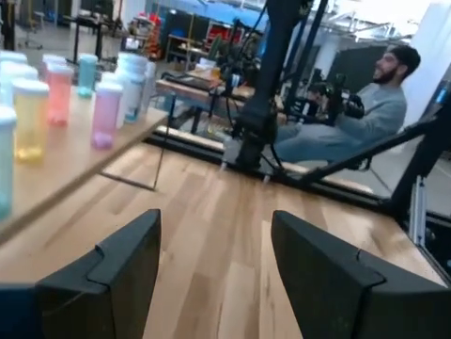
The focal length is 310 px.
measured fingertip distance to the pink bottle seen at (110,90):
218 millimetres
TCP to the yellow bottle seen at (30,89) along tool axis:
132 millimetres
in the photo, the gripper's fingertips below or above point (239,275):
above
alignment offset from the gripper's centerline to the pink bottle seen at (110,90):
left: 90 millimetres; up: 30 millimetres
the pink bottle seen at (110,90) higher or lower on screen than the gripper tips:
higher
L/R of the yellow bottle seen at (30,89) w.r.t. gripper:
left
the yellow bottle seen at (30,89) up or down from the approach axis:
up
